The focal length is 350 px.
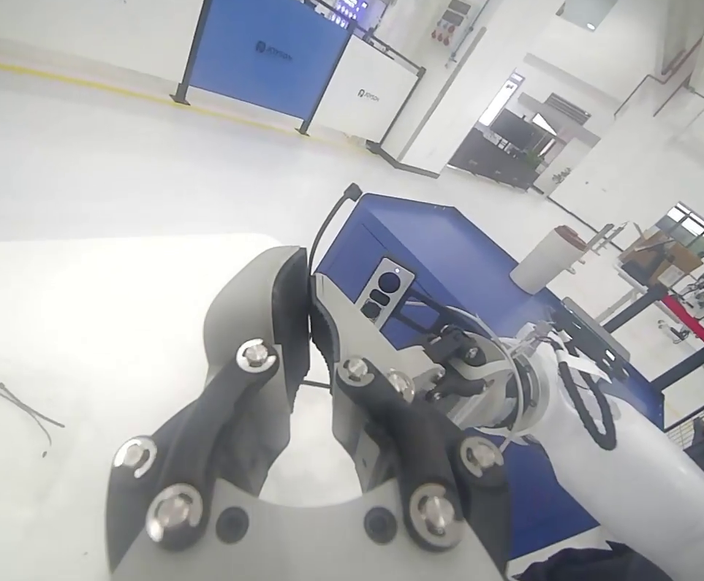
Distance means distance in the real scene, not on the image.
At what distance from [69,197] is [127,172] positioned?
1.330 feet

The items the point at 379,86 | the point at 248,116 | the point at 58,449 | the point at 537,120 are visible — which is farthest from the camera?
the point at 537,120

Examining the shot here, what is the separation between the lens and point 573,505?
50.3 cm

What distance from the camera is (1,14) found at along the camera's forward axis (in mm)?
1670

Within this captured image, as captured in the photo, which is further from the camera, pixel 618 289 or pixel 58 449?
pixel 618 289

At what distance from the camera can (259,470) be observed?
8.8cm

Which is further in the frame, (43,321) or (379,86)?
(379,86)

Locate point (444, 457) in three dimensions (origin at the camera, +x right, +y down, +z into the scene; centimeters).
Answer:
(1.8, 3.3, 7.1)

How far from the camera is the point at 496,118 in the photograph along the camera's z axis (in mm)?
5708

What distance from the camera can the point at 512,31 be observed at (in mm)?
3750

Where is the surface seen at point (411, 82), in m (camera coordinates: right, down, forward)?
(0.713, -2.486, 4.182)

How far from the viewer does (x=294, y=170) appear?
2.890 meters

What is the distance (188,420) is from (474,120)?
5.257 m

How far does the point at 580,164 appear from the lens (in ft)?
19.258

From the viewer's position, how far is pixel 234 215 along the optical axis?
1.947m

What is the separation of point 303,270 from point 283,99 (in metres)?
3.772

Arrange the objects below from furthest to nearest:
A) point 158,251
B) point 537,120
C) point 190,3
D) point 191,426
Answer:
point 537,120 > point 190,3 > point 158,251 > point 191,426

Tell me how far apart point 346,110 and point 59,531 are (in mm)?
4309

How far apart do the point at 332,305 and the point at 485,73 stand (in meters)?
4.920

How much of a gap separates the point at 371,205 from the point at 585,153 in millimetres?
6621

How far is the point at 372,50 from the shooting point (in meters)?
3.532

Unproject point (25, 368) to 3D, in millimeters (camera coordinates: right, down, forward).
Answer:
(-316, 77, 298)

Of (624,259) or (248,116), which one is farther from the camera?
(248,116)
